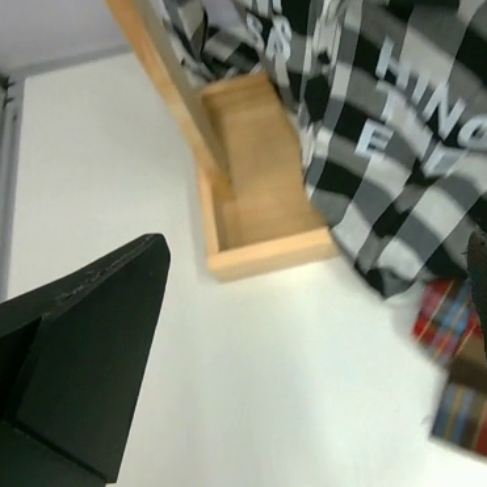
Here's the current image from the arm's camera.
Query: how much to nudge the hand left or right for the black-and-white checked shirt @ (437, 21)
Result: Right: 7.4 cm
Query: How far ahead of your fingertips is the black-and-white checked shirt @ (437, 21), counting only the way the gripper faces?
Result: 18.7 cm
